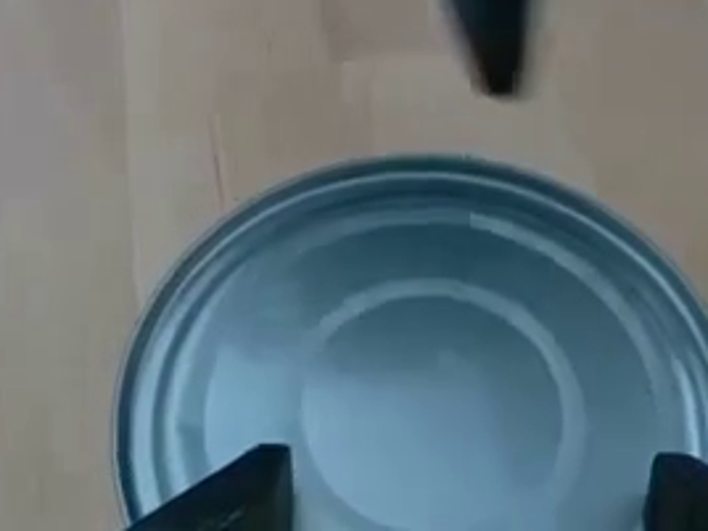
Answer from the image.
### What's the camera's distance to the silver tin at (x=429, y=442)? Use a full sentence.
The picture puts the silver tin at (x=429, y=442) at a depth of 4.5 inches.

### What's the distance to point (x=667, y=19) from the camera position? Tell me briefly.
Looking through the camera, point (x=667, y=19) is about 7.8 inches away.

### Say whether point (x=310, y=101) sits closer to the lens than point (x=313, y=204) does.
No

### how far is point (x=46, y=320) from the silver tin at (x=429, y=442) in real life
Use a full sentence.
Measured in 3D, the distance from the silver tin at (x=429, y=442) to point (x=46, y=320) is 3.1 inches.

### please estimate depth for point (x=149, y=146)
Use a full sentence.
The estimated depth of point (x=149, y=146) from the camera is 7.0 inches.

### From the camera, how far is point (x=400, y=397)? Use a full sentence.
Seen from the camera, point (x=400, y=397) lies at a depth of 4.7 inches.

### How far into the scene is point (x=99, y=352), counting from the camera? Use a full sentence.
Relative to the camera, point (x=99, y=352) sits at a depth of 6.0 inches.

